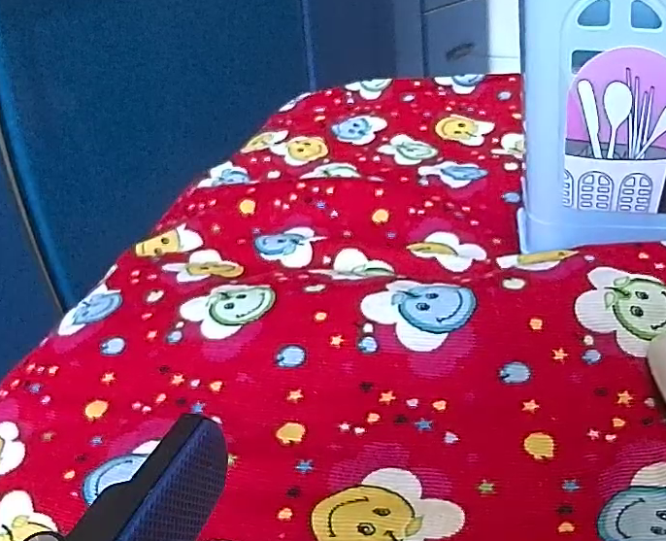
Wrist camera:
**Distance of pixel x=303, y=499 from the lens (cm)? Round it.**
approx. 16 centimeters

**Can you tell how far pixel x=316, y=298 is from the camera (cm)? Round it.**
approx. 22 centimeters

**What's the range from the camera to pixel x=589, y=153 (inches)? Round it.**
approx. 8 inches

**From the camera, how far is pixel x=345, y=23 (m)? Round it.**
approx. 0.87 meters

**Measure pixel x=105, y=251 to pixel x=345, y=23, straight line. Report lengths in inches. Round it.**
approx. 20 inches

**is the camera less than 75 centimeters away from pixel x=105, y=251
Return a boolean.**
true

